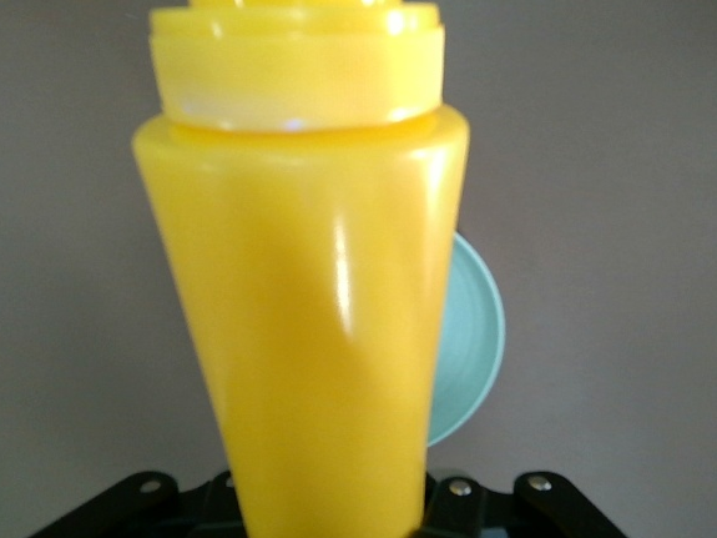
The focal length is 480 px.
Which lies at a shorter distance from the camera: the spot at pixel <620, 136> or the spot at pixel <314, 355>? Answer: the spot at pixel <314, 355>
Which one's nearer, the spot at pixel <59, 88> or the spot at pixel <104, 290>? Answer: the spot at pixel <59, 88>
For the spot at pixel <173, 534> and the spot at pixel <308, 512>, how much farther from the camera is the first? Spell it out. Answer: three centimetres
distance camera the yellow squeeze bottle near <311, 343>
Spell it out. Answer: six centimetres
